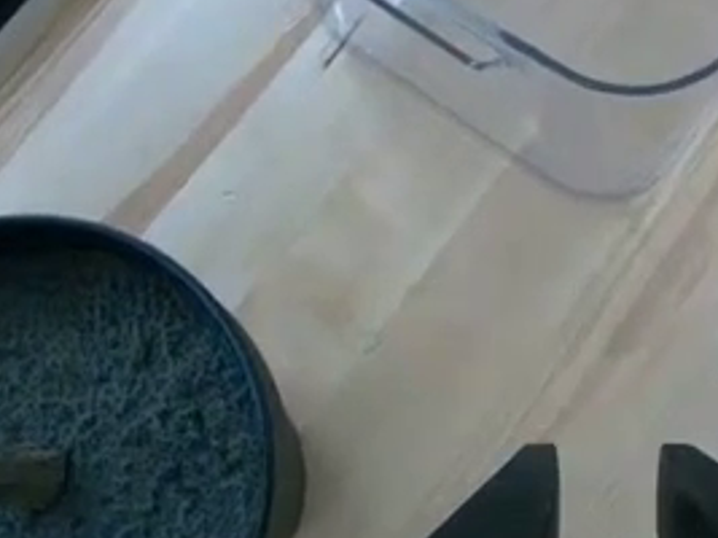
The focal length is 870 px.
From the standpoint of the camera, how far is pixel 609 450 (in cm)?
27.1

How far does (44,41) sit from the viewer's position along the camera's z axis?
1.163 ft

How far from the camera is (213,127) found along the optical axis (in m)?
0.331

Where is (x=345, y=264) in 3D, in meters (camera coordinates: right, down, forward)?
(-0.003, -0.001, 0.307)

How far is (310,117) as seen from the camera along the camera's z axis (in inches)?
12.77

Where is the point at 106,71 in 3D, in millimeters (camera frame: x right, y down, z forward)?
(-89, -71, 346)

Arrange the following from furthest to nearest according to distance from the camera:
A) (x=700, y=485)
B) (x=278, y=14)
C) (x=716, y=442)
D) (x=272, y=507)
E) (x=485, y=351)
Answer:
(x=278, y=14) > (x=485, y=351) > (x=716, y=442) > (x=272, y=507) > (x=700, y=485)

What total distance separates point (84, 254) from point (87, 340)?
0.068ft

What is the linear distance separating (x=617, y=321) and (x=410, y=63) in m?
0.120

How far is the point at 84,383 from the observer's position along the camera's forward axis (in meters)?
0.225

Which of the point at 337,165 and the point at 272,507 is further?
the point at 337,165

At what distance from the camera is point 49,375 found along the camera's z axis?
22.7 cm

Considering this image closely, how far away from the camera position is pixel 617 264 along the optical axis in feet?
0.939

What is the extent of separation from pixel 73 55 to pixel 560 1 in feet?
0.587

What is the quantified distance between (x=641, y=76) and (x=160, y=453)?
20.3 cm

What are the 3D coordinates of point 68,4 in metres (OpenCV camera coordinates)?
(-0.104, -0.097, 0.357)

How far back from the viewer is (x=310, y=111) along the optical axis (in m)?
0.325

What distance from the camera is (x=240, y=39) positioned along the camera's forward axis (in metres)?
0.339

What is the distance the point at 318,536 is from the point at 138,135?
15.7 cm

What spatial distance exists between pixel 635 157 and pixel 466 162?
5.9 cm

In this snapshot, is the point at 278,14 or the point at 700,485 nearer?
the point at 700,485

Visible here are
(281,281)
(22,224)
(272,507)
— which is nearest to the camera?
(272,507)

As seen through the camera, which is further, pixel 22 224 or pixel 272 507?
pixel 22 224
